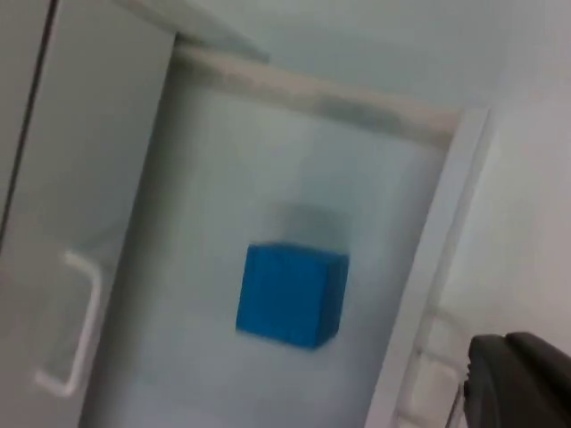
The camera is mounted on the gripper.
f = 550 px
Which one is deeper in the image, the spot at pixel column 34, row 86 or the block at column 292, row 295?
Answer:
block at column 292, row 295
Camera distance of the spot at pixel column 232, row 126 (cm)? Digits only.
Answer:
39.6
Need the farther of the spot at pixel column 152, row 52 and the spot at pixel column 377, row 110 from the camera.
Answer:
spot at pixel column 377, row 110
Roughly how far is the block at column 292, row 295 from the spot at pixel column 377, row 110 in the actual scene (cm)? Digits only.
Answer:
13.3
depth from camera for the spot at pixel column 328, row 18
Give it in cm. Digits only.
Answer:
36.9
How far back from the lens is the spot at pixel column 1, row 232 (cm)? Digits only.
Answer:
25.3
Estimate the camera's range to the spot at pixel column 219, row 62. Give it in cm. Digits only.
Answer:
34.4
